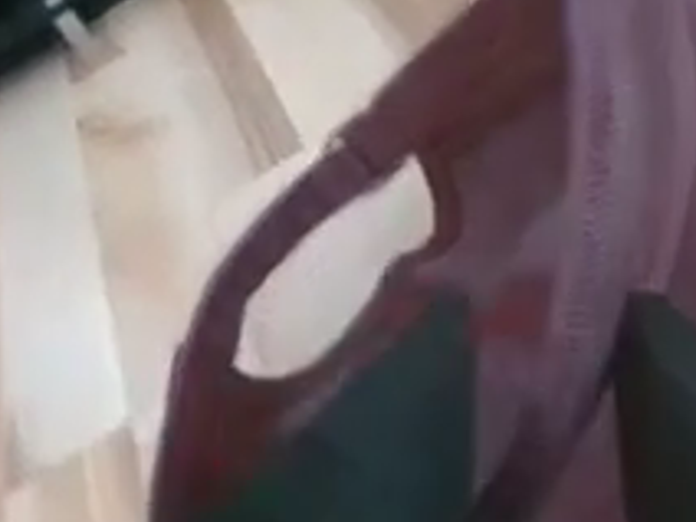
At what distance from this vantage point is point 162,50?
1.650 feet

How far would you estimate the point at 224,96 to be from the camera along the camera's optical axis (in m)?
0.45

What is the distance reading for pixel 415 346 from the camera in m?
0.09

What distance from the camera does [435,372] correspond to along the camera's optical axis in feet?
0.28

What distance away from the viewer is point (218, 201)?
0.40 meters

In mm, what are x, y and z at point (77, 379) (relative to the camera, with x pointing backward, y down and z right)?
(-364, 38, -88)

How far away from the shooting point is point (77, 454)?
1.111ft

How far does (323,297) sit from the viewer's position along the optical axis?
335 mm

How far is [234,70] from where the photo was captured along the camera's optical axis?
0.46m

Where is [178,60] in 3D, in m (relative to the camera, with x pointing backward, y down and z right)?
(-0.489, -0.092, -0.076)

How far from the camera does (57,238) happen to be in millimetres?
430
